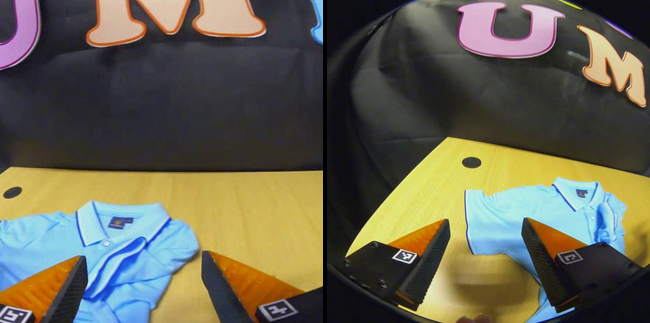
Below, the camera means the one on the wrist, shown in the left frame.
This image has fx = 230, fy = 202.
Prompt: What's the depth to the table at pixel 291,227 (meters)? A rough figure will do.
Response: About 0.30 meters from the camera.

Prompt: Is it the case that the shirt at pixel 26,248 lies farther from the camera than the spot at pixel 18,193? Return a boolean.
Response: false

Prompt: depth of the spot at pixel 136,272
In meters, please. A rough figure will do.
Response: 0.25 meters or so.

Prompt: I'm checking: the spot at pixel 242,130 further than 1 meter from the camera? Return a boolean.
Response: false

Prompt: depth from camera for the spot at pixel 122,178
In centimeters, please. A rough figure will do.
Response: 50 centimeters from the camera.

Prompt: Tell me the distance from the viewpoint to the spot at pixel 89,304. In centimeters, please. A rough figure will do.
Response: That's 21 centimeters.

